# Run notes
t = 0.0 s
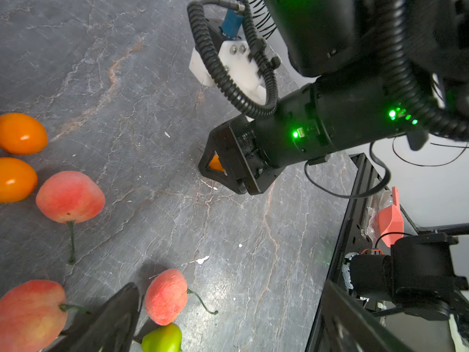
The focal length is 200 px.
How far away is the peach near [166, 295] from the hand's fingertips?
~100 millimetres
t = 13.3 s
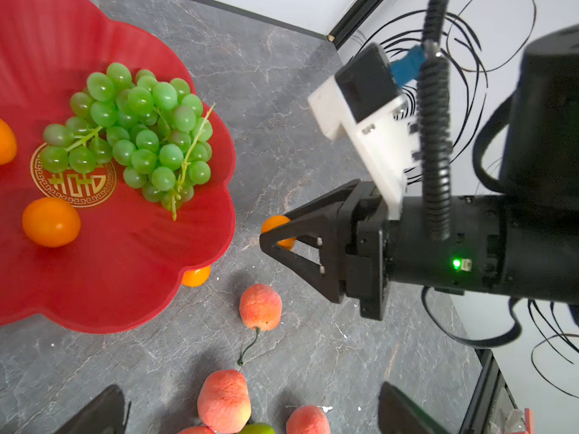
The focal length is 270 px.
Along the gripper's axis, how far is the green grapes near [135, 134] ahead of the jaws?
~186 millimetres
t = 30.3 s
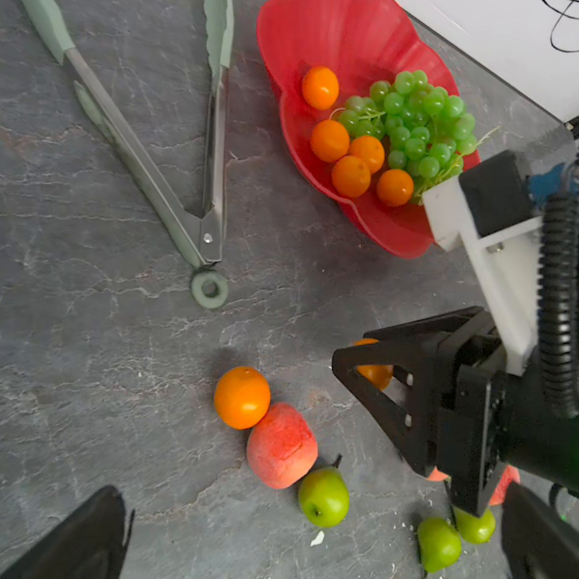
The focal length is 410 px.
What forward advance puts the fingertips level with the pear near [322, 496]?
~103 millimetres
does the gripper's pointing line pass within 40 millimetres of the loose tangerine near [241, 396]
No
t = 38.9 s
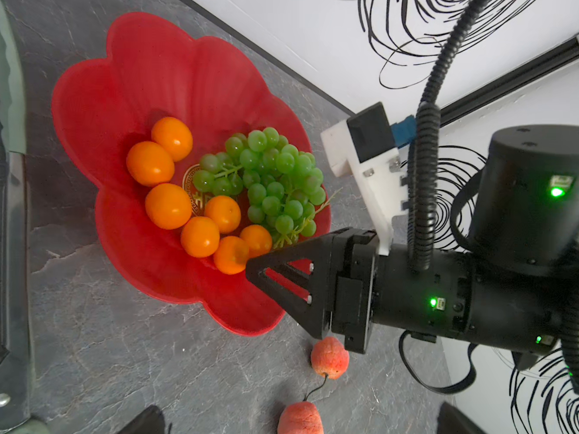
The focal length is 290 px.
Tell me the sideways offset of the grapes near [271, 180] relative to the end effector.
28 millimetres to the left
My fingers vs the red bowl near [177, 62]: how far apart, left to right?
103 millimetres to the left
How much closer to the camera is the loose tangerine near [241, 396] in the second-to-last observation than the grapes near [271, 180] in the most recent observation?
72 millimetres
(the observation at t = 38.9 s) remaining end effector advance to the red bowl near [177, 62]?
~230 millimetres
